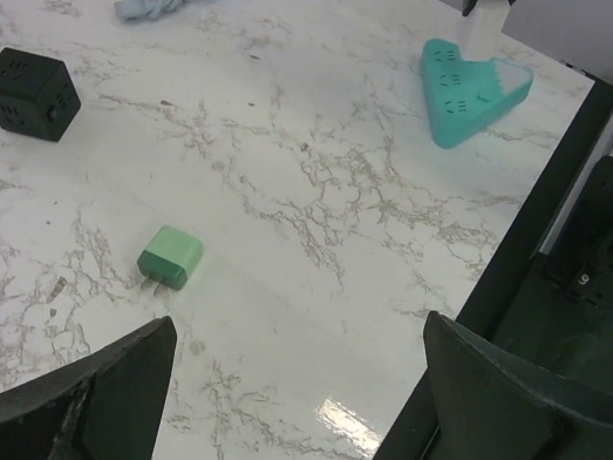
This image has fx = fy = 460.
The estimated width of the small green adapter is 0.04 m.
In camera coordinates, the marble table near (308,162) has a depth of 0.49 m.
